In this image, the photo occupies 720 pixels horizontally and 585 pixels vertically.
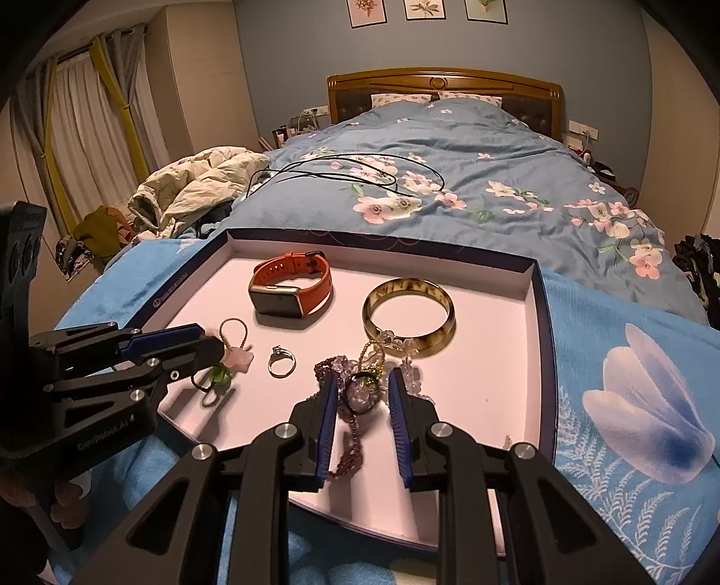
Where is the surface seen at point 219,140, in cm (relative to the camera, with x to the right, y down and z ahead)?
(-130.8, -157.8, 192.8)

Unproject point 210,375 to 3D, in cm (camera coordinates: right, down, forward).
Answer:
(-9.9, 4.2, 15.9)

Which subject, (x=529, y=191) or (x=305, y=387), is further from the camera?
(x=529, y=191)

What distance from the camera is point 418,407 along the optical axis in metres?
0.091

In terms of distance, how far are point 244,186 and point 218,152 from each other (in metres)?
0.213

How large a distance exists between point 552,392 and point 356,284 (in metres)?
0.159

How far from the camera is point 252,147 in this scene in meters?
2.322

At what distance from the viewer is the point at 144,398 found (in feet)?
0.267

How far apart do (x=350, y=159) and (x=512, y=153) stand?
0.673 meters

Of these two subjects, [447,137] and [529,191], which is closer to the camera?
[529,191]

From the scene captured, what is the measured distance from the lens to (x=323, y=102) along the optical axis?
6.236 ft

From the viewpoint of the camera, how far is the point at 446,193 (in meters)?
0.581

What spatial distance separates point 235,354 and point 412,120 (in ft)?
4.793

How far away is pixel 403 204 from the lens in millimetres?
512

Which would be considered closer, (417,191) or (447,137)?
(417,191)

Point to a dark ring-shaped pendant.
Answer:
(362, 392)

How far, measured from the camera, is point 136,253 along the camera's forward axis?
0.356 m

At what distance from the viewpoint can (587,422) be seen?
11.0 cm
